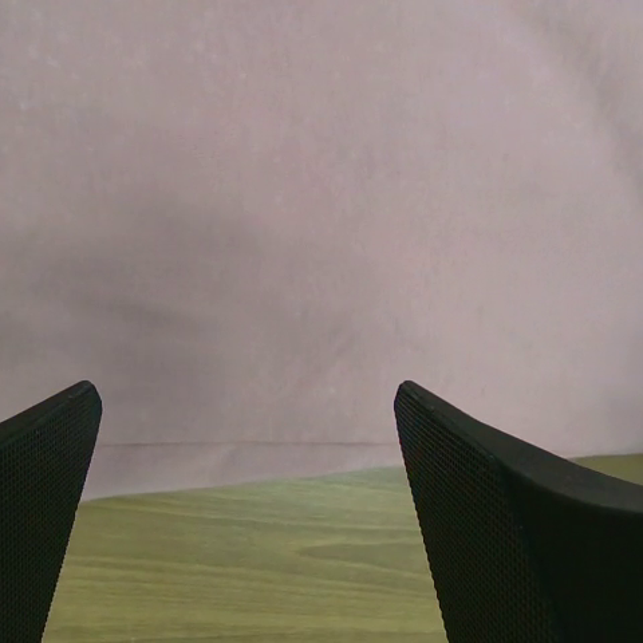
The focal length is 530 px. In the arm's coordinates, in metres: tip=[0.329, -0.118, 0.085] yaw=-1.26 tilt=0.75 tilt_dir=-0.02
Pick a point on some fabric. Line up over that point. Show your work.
Fabric: at (245, 215)
Where the gripper would land: (199, 343)
Error right in the image: about 0.020 m
Error up in the image: about 0.052 m
Image right, in the arm's axes = (cos(yaw), sin(yaw)) = (cos(-1.26), sin(-1.26)) = (0.306, -0.952)
Image up, in the arm's axes = (-sin(yaw), cos(yaw)) = (0.952, 0.306)
Move = error right * image right + error up * image up = 0.020 * (0.306, -0.952) + 0.052 * (0.952, 0.306) = (0.056, -0.003) m
Target = tip + move = (0.329, -0.118) + (0.056, -0.003) = (0.385, -0.121) m
Distance to move = sqrt(0.056^2 + (-0.003)^2) = 0.056 m
Lined up already (within 0.02 m)? 0.056 >= 0.02, so no
